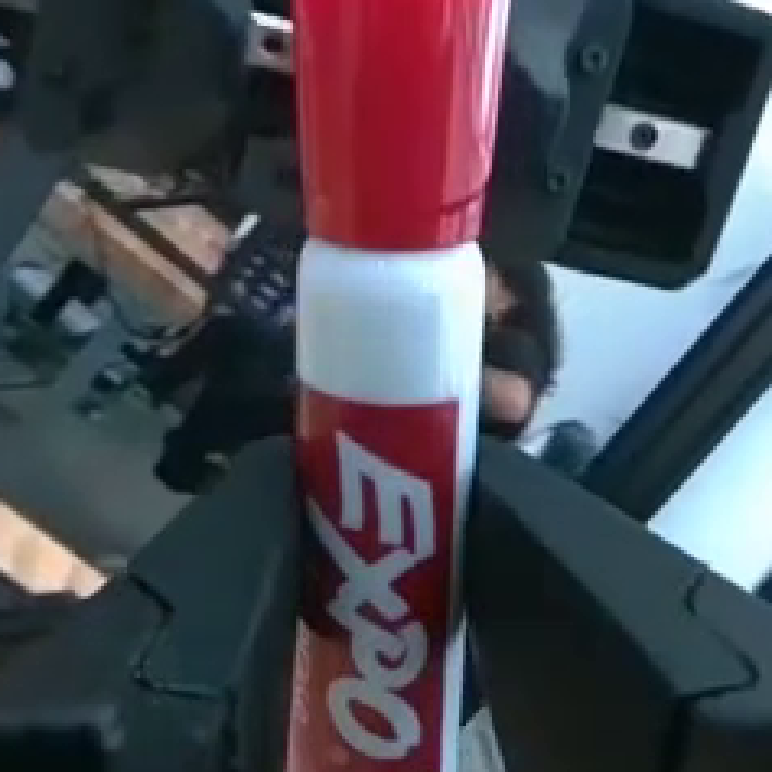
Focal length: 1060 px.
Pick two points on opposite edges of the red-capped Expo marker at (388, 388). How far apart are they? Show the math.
Real size ≈ 1.5 cm
Edges: (301, 388), (477, 390)
Apparent size = √((477 − 301)² + (390 − 388)²) = 176 px
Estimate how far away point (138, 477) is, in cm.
284.0
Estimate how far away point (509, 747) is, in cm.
8.8
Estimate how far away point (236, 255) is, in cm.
214.7
